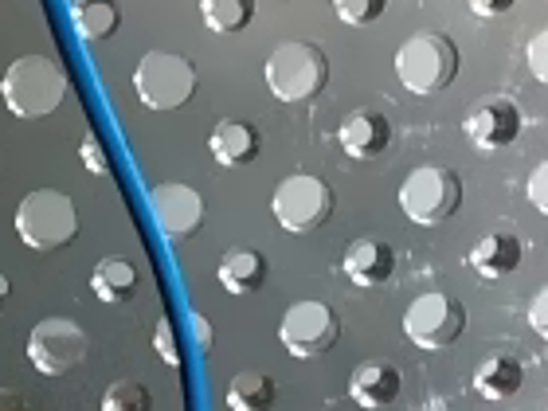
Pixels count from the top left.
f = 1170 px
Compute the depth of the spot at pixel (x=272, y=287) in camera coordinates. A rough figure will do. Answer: Somewhere near 19 centimeters.
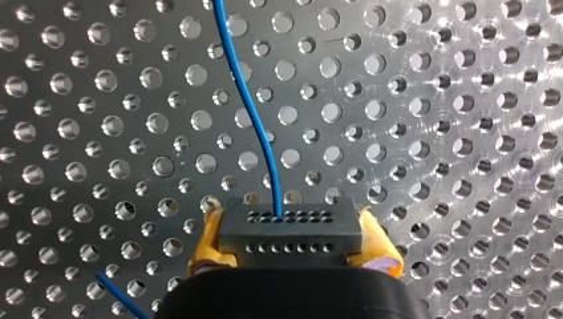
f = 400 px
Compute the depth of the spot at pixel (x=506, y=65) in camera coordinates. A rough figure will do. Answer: Somewhere near 18 centimeters.
